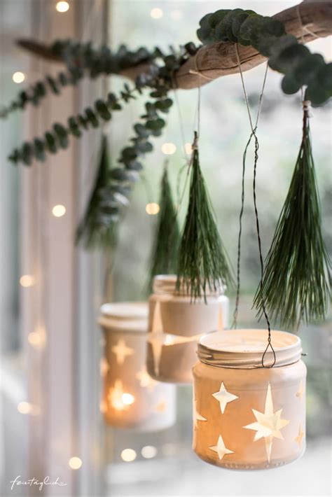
- real length of the pine needle bundle @ (x=298, y=249): 14.8 cm
- the star cutout on jar @ (x=267, y=423) est. width: 3.0 cm
- required jaw opening for the frosted glass jar @ (x=249, y=400): 7.7 cm
- the frosted glass jar @ (x=249, y=400) / the star cutout on jar @ (x=267, y=423) distance: 2.1 cm
